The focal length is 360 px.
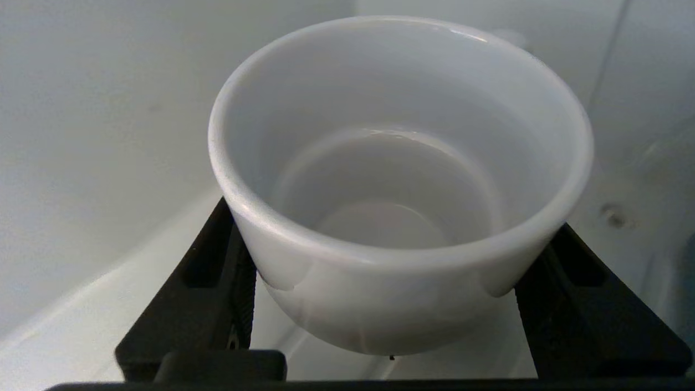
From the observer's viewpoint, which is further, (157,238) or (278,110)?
(157,238)

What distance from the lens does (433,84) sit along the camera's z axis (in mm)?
104

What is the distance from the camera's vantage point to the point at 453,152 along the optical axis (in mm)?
115

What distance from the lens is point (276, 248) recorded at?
0.064 metres

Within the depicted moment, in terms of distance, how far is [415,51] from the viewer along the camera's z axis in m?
0.100

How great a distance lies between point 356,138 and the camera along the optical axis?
0.391ft

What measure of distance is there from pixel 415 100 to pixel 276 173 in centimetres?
4.7

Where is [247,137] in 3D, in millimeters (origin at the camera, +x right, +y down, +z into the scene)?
(-24, -14, 87)

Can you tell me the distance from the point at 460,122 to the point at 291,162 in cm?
5.2

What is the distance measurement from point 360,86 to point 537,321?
77mm

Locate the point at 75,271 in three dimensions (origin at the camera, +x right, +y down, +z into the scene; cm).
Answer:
(-13.8, 3.9, 18.2)

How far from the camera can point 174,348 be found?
6.2cm

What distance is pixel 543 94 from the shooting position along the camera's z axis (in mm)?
84

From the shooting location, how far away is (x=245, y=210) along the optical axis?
0.064 metres

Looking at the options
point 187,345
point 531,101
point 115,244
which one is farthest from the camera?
point 115,244

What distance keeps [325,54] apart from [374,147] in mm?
34

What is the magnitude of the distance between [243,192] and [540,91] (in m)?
0.071

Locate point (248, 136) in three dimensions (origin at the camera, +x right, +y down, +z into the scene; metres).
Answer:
(-0.024, -0.015, 0.088)

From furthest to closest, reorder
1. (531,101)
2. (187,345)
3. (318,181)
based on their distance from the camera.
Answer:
(318,181), (531,101), (187,345)

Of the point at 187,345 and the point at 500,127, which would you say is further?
the point at 500,127

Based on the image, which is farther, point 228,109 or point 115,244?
point 115,244

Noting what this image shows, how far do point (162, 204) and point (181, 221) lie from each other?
0.014 meters

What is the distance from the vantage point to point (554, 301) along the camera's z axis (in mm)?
76
